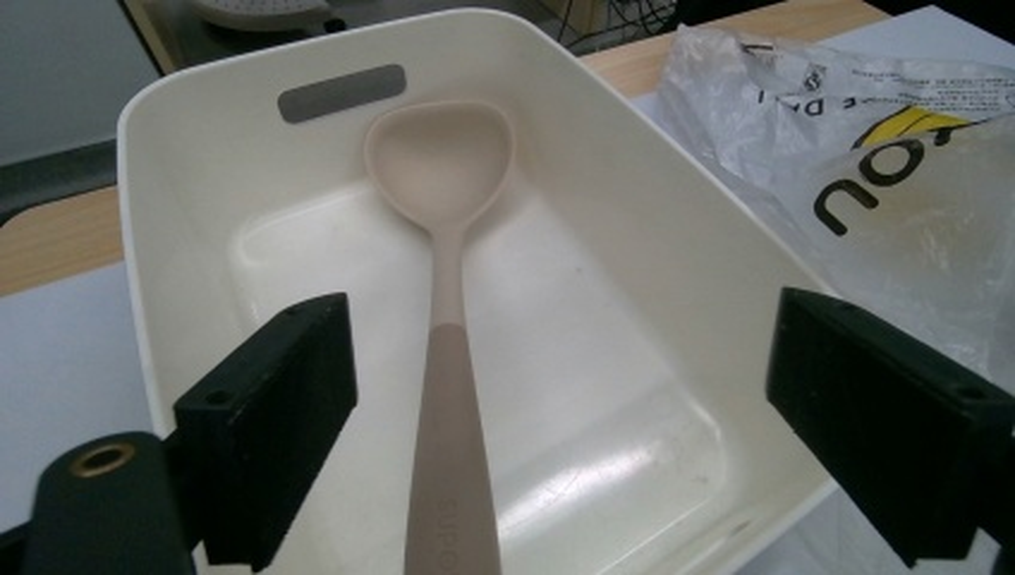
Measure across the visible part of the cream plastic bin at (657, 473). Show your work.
True size: about 21.9 cm
Opposite edges: (136, 313), (815, 280)
Size in pixels = sqrt((815 - 136)^2 + (313 - 280)^2) = 680 px
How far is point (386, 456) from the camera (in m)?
0.23
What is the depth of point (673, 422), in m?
0.24
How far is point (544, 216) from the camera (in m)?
0.31
